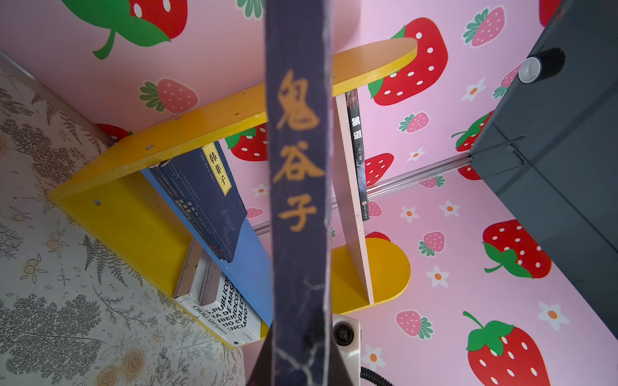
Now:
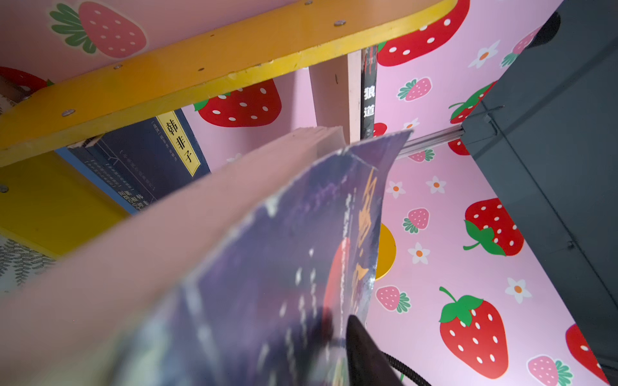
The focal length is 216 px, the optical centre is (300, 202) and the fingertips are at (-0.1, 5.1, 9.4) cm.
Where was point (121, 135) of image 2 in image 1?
[181, 161]
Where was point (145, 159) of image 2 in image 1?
[194, 178]
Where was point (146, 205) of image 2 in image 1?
[193, 211]
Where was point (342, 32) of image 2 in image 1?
[332, 83]
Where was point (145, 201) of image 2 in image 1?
[193, 208]
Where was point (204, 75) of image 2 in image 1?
[238, 117]
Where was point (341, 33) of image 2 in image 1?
[331, 84]
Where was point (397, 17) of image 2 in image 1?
[369, 70]
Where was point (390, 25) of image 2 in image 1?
[364, 76]
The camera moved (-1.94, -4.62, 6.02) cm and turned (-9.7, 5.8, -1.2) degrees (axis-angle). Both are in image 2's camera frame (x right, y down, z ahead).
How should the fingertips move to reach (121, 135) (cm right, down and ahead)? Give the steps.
Same point in image 1: (181, 161)
Lens distortion: small
Corrected for the turn = (181, 161) rotated by (9.7, -5.8, 1.2) degrees = (145, 114)
Parallax in x = 145 − 121 = 24 px
Pixels from centre = 145 − 300 = -155 px
Depth = (focal length × move right − pixels from centre × move ahead) / parallax = (216 × (-1.94) − (-155) × 6.02) / 24 = (-419.04 − (-933.1)) / 24 = 514.06 / 24 = 21.4 cm
Right of the camera ≈ -17.6 cm
Down from the camera ≈ -6.3 cm
From the fingertips = (right, down, depth) − fingertips = (-17.6, -6.3, 21.4) − (-0.1, 5.1, 9.4) = (-17.5, -11.4, 12.0) cm
Between the fingers? no
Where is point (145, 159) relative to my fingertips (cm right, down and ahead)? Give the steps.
Same point in image 1: (194, 178)
Lens distortion: small
Corrected for the turn = (194, 178) rotated by (9.7, -5.8, 1.2) degrees = (162, 135)
Parallax in y = 135 − 159 = -24 px
Pixels from centre = 135 − 202 = -67 px
Depth = (focal length × move down − pixels from centre × move ahead) / parallax = (216 × (-4.62) − (-67) × 6.02) / (-24) = (-997.92 − (-403.34)) / (-24) = -594.58 / (-24) = 24.8 cm
Right of the camera ≈ -17.7 cm
Down from the camera ≈ -4.7 cm
From the fingertips = (right, down, depth) − fingertips = (-17.7, -4.7, 24.8) − (-0.1, 5.1, 9.4) = (-17.6, -9.8, 15.4) cm
Between the fingers? no
